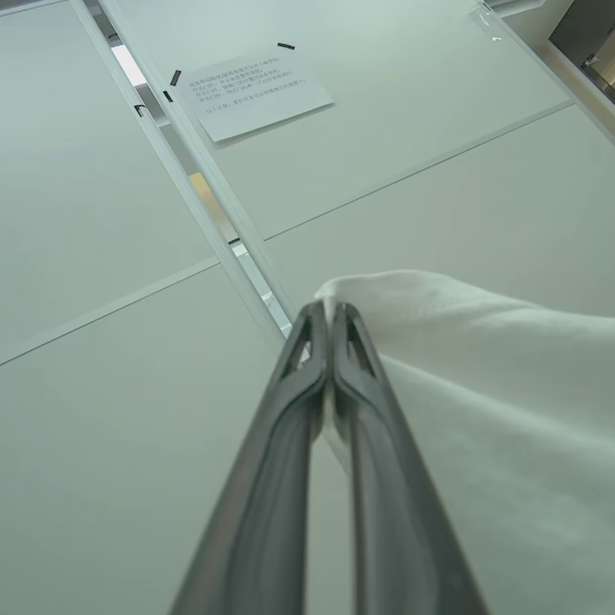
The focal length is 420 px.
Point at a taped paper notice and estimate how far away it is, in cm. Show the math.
Position in the image: (250, 92)
Edge pixels: (187, 112), (310, 72)
Size in the image = sqrt((310 - 187)^2 + (112 - 72)^2) = 129 px
Real size ≈ 24.5 cm
Depth = focal length * real size / size in the image = 420 * 24.5 / 129 = 79.8 cm
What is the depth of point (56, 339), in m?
0.555
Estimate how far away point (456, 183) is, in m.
0.759
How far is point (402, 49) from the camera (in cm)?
85.7
